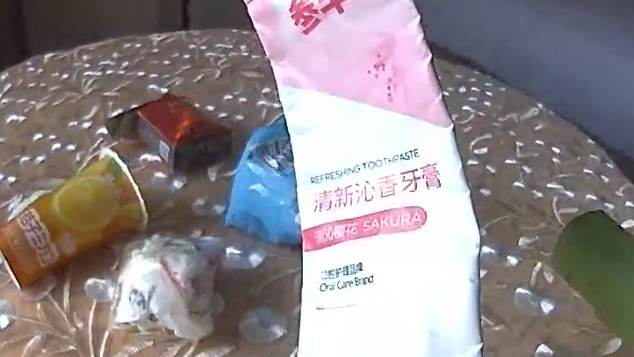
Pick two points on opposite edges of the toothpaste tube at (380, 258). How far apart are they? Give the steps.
True span ≈ 4.0 cm
Edge pixels: (303, 264), (479, 251)
Apparent span = √((479 − 303)² + (264 − 251)²) = 176 px
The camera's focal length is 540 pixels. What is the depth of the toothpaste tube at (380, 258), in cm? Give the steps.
Distance = focal length × true span ÷ apparent span = 540 × 4.0 ÷ 176 = 12.3 cm
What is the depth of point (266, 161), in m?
0.284
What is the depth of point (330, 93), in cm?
12.1
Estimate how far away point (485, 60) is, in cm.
121.3
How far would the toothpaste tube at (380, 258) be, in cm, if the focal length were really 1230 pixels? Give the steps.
Distance = focal length × true span ÷ apparent span = 1230 × 4.0 ÷ 176 = 28.0 cm
